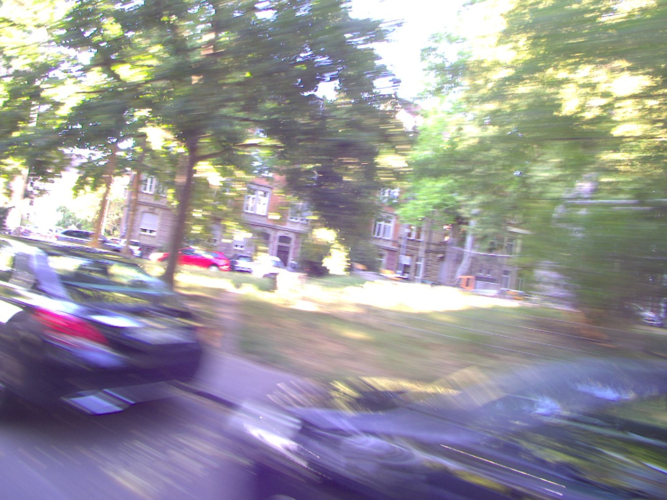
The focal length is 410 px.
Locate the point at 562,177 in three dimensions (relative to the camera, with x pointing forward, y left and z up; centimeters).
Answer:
(542, -290, 88)

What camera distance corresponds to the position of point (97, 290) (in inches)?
135

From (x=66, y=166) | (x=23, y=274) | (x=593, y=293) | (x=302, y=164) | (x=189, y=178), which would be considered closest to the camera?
(x=23, y=274)

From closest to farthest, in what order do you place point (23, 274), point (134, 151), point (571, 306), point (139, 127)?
point (23, 274) → point (139, 127) → point (571, 306) → point (134, 151)

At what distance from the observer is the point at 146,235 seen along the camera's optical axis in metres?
36.1

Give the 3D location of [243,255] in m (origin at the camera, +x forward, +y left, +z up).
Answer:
(33.83, 7.51, -0.41)

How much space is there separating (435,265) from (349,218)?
134 feet

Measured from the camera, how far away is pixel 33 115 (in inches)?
372

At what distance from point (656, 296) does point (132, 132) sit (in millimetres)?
8384

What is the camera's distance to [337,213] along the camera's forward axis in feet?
21.9

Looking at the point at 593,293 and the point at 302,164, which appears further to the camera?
the point at 302,164

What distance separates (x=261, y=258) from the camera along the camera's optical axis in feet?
42.5

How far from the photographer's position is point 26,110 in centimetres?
863

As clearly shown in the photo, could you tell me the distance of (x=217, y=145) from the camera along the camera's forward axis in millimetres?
5720

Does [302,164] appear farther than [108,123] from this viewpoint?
Yes

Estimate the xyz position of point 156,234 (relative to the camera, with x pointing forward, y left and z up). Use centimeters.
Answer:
(3654, 1613, 139)

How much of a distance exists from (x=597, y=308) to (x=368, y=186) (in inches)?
182

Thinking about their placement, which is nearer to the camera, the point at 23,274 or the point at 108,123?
the point at 23,274

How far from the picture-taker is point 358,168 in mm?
7628

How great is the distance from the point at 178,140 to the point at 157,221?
33889 millimetres

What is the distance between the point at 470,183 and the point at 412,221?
62.3 ft

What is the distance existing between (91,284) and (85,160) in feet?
12.1

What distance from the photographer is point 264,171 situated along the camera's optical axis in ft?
107
